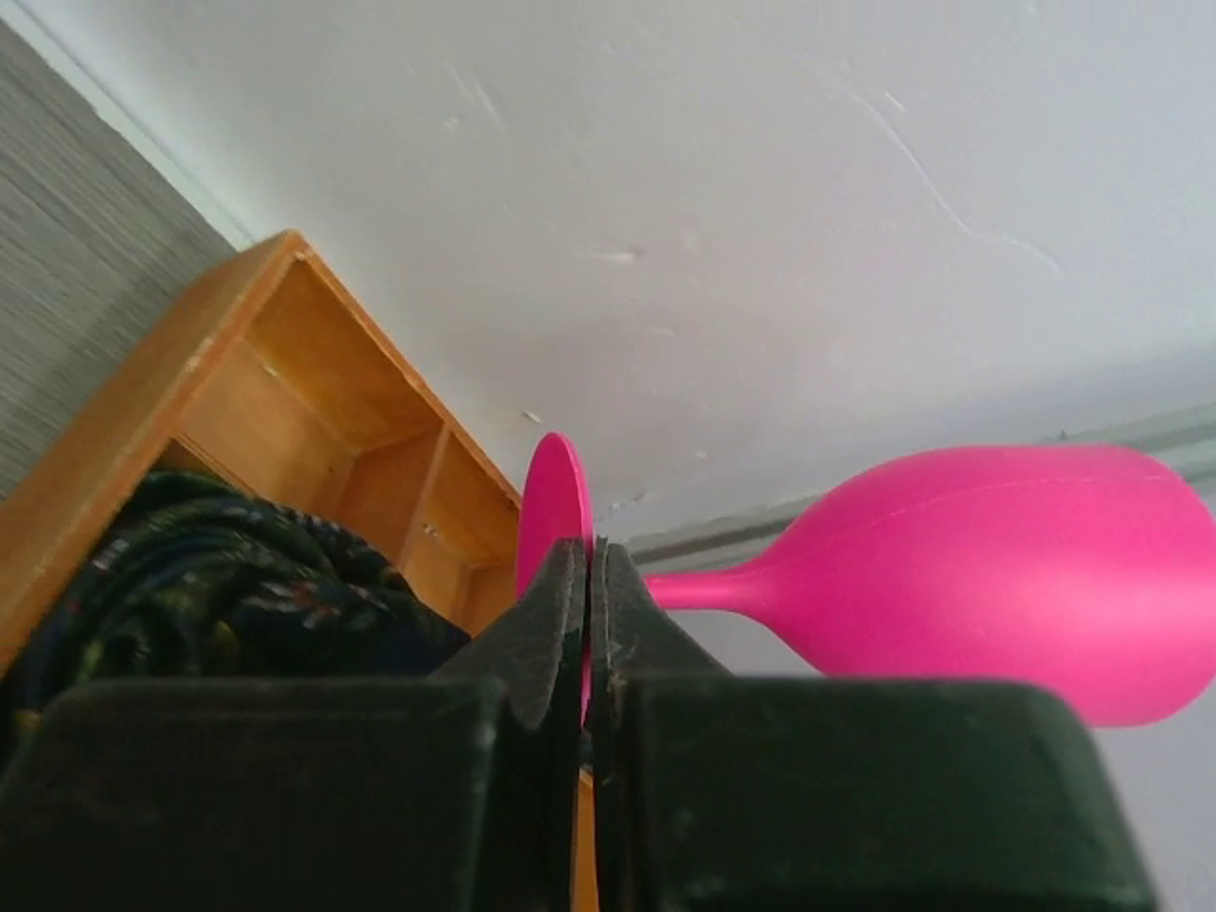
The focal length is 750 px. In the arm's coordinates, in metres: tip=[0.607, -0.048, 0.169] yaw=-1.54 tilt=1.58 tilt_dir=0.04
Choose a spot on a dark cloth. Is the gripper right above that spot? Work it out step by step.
Dark cloth: pixel (209, 580)
Where the gripper would land: (279, 641)
Gap right in the image ~ -0.024 m
Gap up in the image ~ 0.004 m
Image right, in the arm's axes = (cos(yaw), sin(yaw)) = (cos(-1.54), sin(-1.54)) = (0.031, -1.000)
Image up, in the arm's axes = (-sin(yaw), cos(yaw)) = (1.000, 0.031)
Move = gap right * image right + gap up * image up = -0.024 * (0.031, -1.000) + 0.004 * (1.000, 0.031) = (0.003, 0.024) m
New position = tip + move = (0.607, -0.048) + (0.003, 0.024) = (0.610, -0.024) m
Length of the move = sqrt(0.003**2 + 0.024**2) = 0.024 m
Lined up (within 0.02 m)? 0.024 >= 0.02, so no
